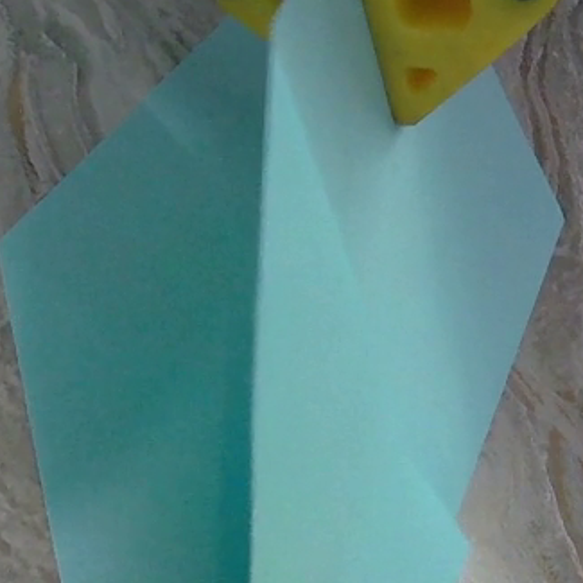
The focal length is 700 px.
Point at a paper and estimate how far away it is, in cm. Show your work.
Pixel: (234, 435)
Edge pixels: (81, 169), (460, 534)
Size in pixels = sqrt((460 - 81)^2 + (534 - 169)^2) = 526 px
True size: about 10.1 cm
Depth = focal length * true size / size in pixels = 700 * 10.1 / 526 = 13.4 cm
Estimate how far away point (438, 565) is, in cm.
13.2
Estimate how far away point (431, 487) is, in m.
0.134
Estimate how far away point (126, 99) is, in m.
0.140
